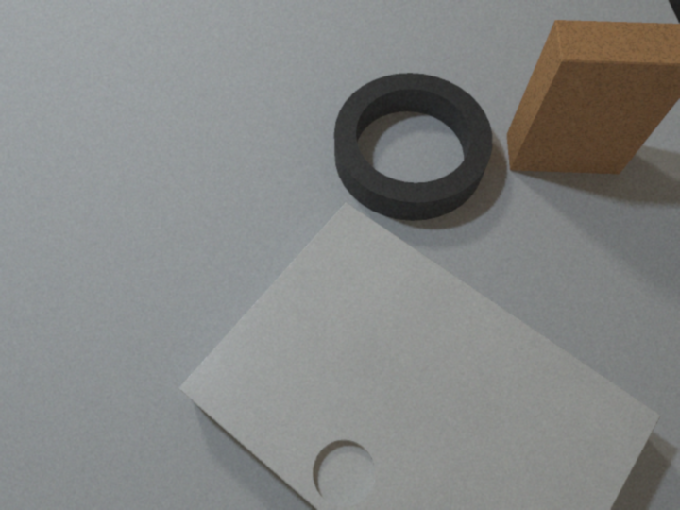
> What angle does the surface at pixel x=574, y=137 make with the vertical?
0 deg
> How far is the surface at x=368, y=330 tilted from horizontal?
0 deg
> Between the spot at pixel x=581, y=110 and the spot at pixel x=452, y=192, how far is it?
8.8 centimetres
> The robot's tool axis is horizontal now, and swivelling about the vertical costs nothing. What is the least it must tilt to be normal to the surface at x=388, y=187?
90 deg
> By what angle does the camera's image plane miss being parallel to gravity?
65 deg
